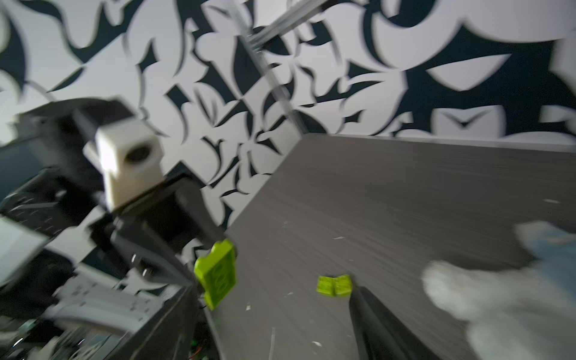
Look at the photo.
Give the depth of the spot at x=499, y=213 relative to the camera. Give it in millimeters. No need to be exact.
About 362 millimeters from the camera.
How far does the spot at x=287, y=25 lie from the point of view of this shot in millimeters? No need to be exact.
About 622 millimeters from the camera.
Distance of the spot at x=486, y=120 from camera < 200 millimeters?
Nope.
I want to know how far the spot at x=423, y=249 is from the camera. Give it in millimeters. No need to be exact.
Around 395 millimeters.
Compute the depth of the spot at x=355, y=163 in camera coordinates. Give it in millimeters. No need to be exact.
The spot at x=355, y=163 sits about 661 millimeters away.
